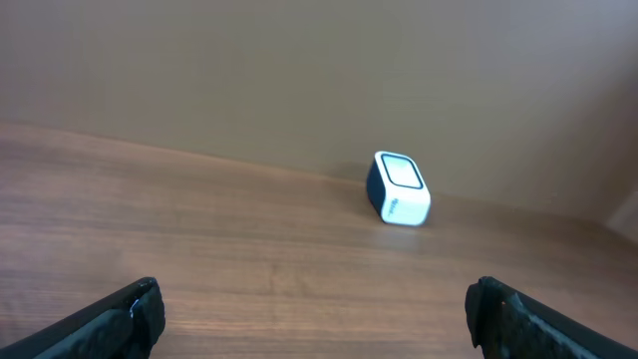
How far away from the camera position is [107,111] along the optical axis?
1.795 ft

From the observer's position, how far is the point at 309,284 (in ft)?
1.242

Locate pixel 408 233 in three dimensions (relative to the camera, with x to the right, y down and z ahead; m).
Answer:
(0.150, 0.091, 0.547)

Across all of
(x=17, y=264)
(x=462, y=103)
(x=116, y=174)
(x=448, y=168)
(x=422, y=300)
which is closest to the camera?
(x=17, y=264)

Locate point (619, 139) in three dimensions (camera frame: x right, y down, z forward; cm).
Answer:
(71.8, -9.8, 76.7)

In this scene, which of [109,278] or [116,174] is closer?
[109,278]

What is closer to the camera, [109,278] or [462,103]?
[109,278]

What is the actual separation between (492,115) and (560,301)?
374 millimetres

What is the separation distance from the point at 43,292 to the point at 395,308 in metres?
0.350

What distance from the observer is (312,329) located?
323 millimetres

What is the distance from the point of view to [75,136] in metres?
0.543

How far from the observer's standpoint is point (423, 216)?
568 mm

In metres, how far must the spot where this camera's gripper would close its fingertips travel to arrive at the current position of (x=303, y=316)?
0.262

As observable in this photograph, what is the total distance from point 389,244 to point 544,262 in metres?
0.319

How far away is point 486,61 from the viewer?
2.027 feet

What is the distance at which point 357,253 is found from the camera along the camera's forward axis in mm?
459

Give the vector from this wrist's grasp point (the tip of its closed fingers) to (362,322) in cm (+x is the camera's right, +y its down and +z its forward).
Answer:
(4.7, 12.0, 25.3)

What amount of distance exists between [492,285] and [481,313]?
0.011m

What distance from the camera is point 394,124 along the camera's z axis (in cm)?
64.9

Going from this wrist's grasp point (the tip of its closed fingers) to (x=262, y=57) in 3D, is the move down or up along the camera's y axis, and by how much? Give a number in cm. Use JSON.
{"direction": "up", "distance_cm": 24.2}

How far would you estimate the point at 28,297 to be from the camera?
274 millimetres

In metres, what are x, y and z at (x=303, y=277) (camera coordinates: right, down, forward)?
(-0.019, 0.116, 0.386)

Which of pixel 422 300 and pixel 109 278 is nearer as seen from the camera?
pixel 109 278

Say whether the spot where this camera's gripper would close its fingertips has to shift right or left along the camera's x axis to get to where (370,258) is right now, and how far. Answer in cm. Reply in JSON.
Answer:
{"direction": "right", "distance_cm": 7.2}

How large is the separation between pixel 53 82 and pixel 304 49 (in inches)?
16.09

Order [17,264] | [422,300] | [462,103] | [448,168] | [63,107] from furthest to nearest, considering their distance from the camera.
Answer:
[448,168], [462,103], [63,107], [422,300], [17,264]

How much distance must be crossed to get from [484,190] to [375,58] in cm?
42.9
